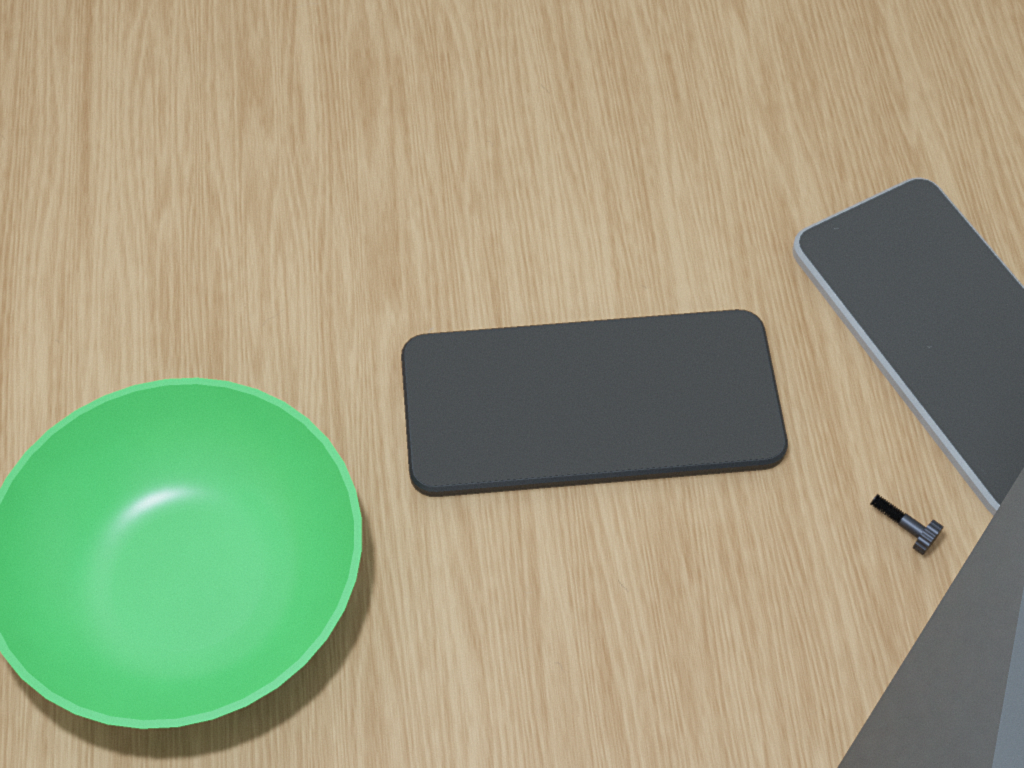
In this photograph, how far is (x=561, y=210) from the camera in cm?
72.5

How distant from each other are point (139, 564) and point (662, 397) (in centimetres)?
22.4

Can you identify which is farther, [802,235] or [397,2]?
[397,2]

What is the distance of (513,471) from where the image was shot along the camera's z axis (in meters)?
0.65

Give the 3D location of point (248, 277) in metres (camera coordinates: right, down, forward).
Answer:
(-0.117, -0.047, 0.706)

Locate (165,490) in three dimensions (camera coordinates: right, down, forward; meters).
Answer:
(-0.141, 0.043, 0.647)

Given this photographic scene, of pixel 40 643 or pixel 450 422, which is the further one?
pixel 450 422

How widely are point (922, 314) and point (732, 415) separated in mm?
99

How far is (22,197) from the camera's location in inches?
28.65

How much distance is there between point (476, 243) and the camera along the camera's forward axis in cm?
71.6

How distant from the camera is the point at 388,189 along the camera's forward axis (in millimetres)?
730

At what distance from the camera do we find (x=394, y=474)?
2.157ft

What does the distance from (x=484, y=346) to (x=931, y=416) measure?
0.19 m

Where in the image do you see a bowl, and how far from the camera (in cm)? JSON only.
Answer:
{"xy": [174, 552], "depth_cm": 63.5}

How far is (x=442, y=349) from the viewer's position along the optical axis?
67.8 centimetres

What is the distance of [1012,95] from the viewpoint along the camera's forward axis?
2.490 ft

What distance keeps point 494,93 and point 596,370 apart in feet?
0.54

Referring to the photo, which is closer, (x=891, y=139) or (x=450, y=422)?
(x=450, y=422)
